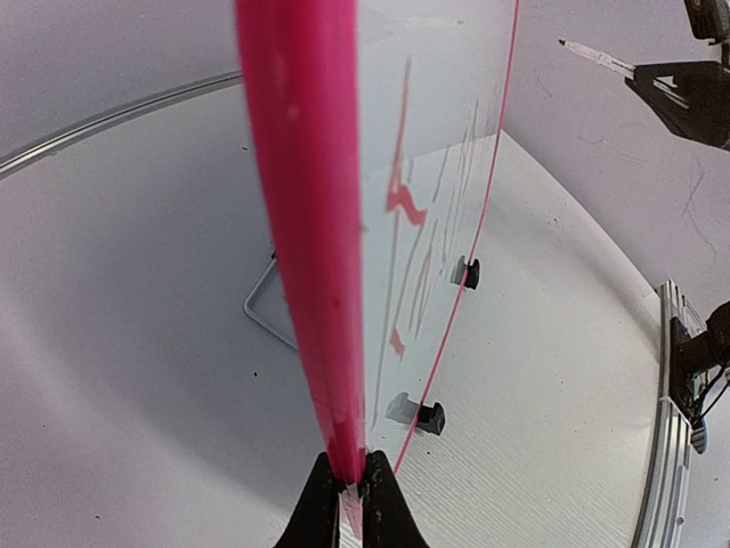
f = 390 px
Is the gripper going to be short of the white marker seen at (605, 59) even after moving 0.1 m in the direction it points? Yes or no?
Yes.
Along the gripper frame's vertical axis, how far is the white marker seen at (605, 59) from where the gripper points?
Up 0.131 m.
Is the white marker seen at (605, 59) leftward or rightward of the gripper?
Right.
